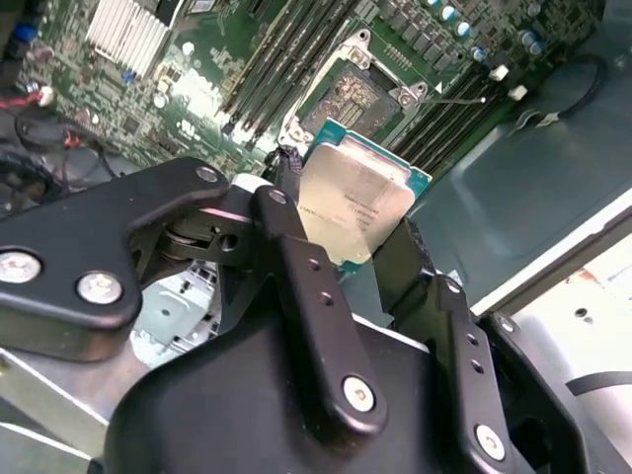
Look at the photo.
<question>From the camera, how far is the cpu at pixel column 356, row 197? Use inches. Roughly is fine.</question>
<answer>6 in</answer>
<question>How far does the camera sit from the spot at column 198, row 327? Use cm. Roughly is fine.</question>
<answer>33 cm</answer>
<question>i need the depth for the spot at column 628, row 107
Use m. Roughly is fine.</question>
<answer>0.20 m</answer>
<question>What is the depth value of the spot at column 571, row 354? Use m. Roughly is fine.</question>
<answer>0.34 m</answer>
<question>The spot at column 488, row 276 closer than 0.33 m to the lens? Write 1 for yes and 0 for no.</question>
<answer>1</answer>
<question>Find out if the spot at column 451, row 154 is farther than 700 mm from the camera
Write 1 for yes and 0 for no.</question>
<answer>0</answer>
